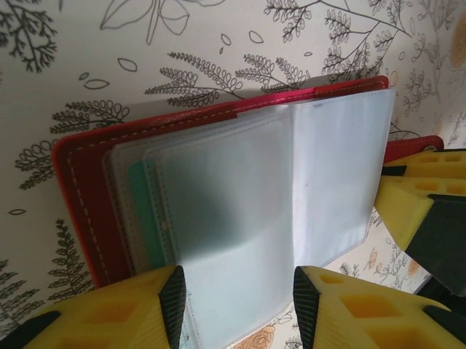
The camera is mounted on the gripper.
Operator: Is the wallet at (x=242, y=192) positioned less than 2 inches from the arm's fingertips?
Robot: yes
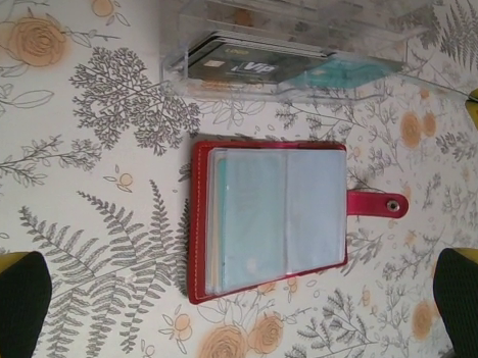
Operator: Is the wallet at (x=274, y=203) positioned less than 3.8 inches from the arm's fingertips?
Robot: no
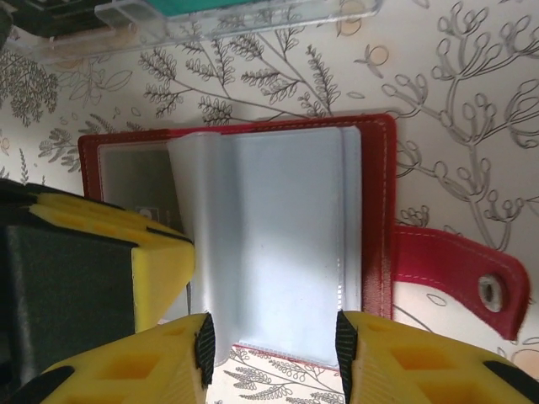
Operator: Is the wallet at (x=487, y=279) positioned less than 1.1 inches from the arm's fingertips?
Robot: no
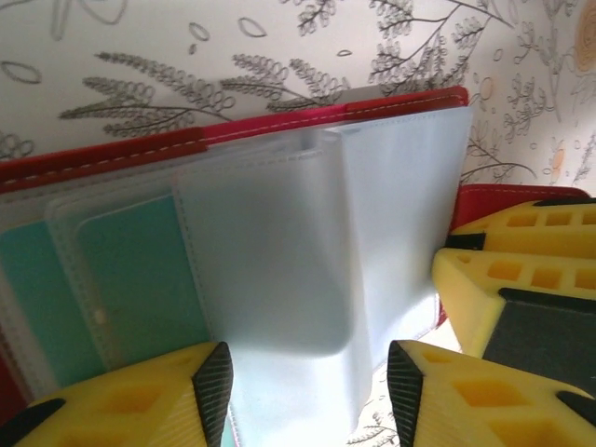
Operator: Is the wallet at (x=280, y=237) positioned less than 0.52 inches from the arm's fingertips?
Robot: no
